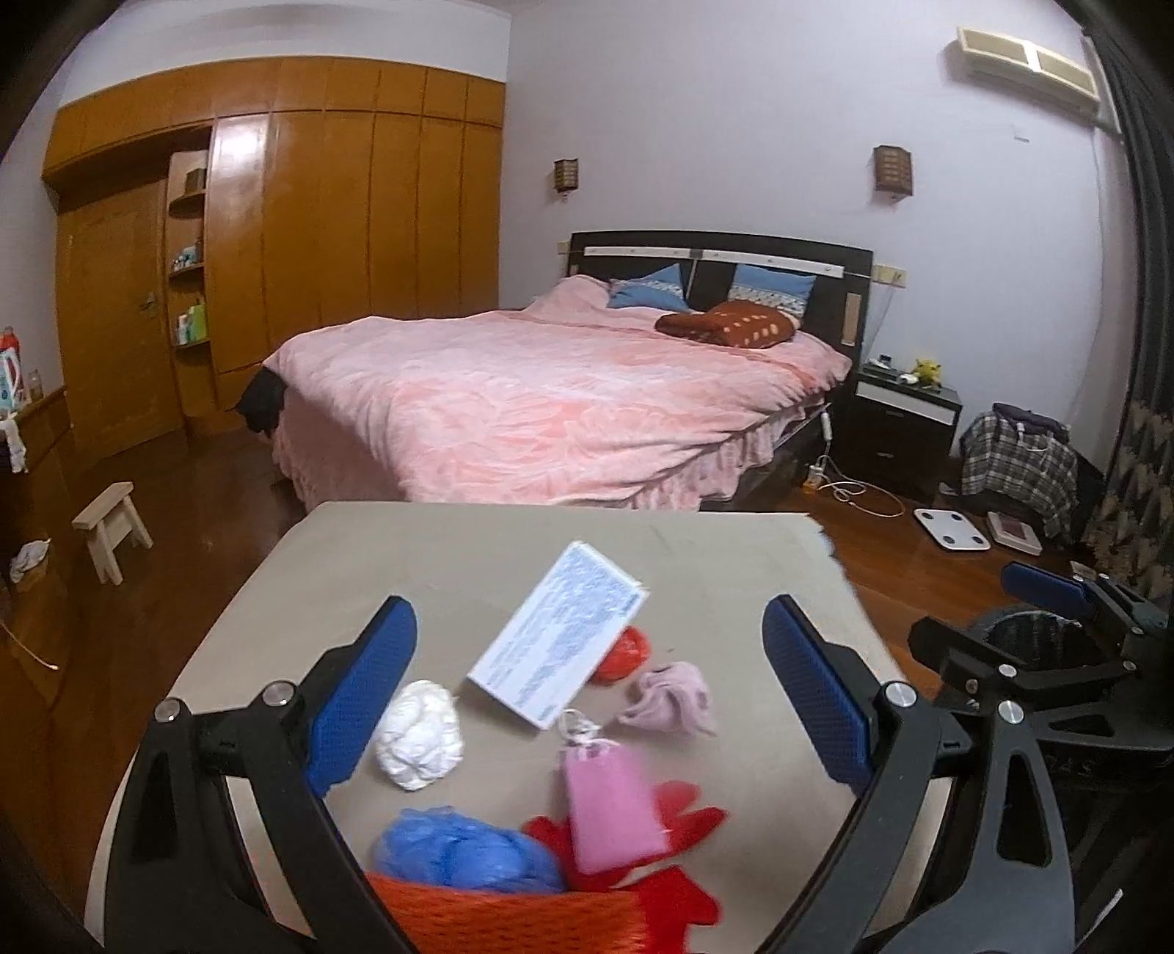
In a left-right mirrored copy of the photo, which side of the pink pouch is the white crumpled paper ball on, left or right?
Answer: right
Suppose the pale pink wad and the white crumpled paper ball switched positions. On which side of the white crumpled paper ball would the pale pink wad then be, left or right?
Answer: left
